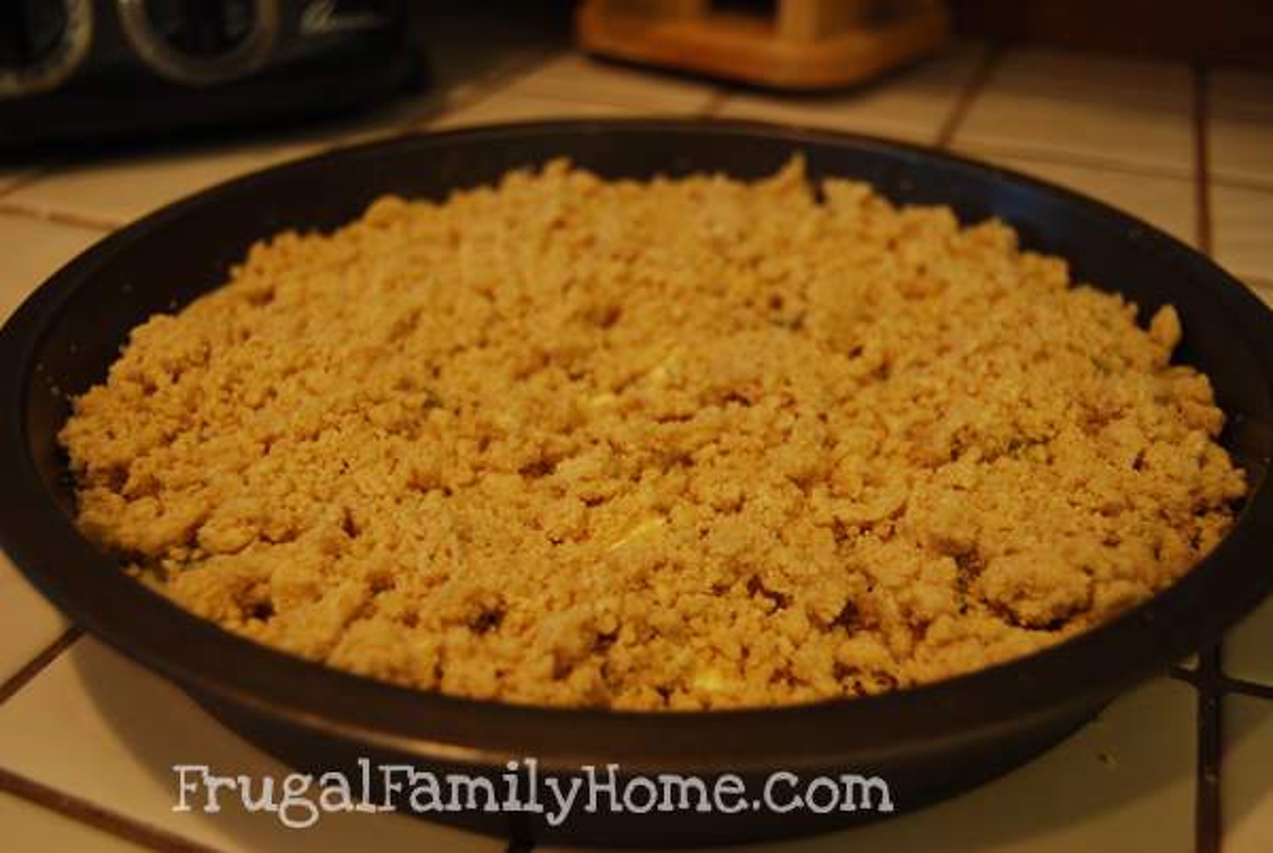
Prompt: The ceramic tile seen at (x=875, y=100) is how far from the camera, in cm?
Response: 75.6

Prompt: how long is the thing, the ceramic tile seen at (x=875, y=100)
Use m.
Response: 0.100

